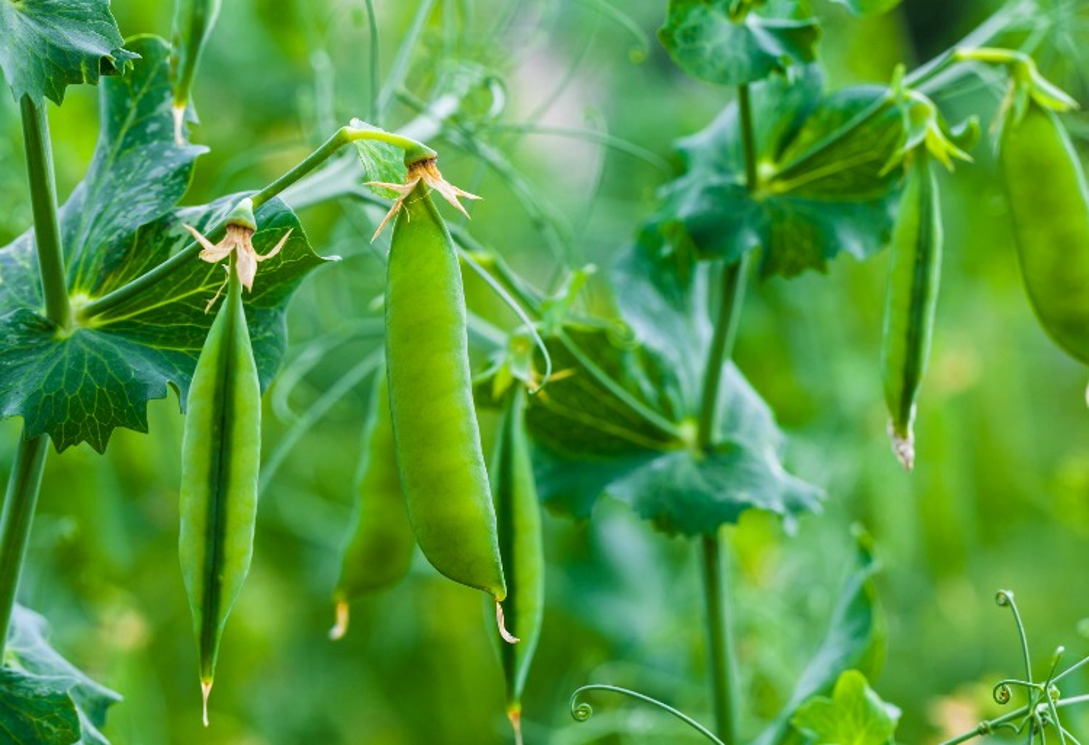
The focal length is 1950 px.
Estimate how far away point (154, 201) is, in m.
0.34
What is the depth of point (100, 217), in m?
0.35
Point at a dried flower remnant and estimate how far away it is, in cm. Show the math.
Pixel: (237, 244)
Edge pixels: (206, 311), (251, 201)
Span in pixels = √((251 - 206)² + (311 - 201)²) = 119 px
Actual span ≈ 1.8 cm
Distance = focal length · actual span / span in pixels = 1950 · 1.8 / 119 = 29.5 cm
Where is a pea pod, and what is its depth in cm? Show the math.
Pixel: (218, 478)
Edge pixels: (205, 722), (231, 260)
Span in pixels = √((231 - 205)² + (722 - 260)²) = 463 px
Actual span ≈ 6.8 cm
Distance = focal length · actual span / span in pixels = 1950 · 6.8 / 463 = 28.6 cm
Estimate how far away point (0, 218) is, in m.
0.48
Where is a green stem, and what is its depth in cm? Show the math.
Pixel: (259, 199)
Edge pixels: (79, 315), (389, 132)
Span in pixels = √((389 - 79)² + (315 - 132)²) = 360 px
Actual span ≈ 5.5 cm
Distance = focal length · actual span / span in pixels = 1950 · 5.5 / 360 = 29.8 cm
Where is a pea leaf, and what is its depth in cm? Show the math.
Pixel: (658, 455)
Edge pixels: (530, 411), (818, 490)
Span in pixels = √((818 - 530)² + (490 - 411)²) = 299 px
Actual span ≈ 6.5 cm
Distance = focal length · actual span / span in pixels = 1950 · 6.5 / 299 = 42.4 cm
